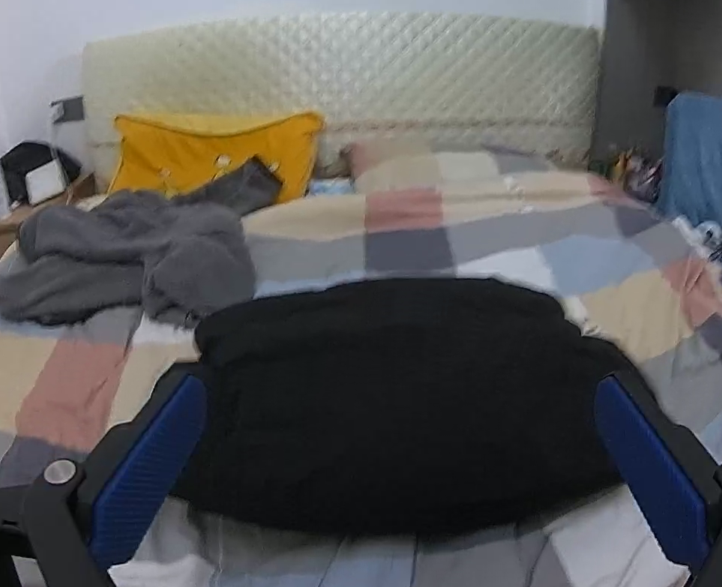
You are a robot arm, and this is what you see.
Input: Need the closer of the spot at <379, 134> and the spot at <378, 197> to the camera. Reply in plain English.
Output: When the spot at <379, 134> and the spot at <378, 197> are compared by distance to the camera, the closer is the spot at <378, 197>.
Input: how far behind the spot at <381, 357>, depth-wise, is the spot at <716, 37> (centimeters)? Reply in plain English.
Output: Compared with the spot at <381, 357>, the spot at <716, 37> is farther from the lens by 61.8 centimeters.
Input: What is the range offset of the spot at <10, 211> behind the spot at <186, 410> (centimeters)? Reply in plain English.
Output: Seen from the camera, the spot at <10, 211> lies further off than the spot at <186, 410> by about 105.8 centimeters.
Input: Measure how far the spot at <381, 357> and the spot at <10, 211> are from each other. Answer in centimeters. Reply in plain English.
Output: distance from the spot at <381, 357> to the spot at <10, 211> is roughly 140.5 centimeters
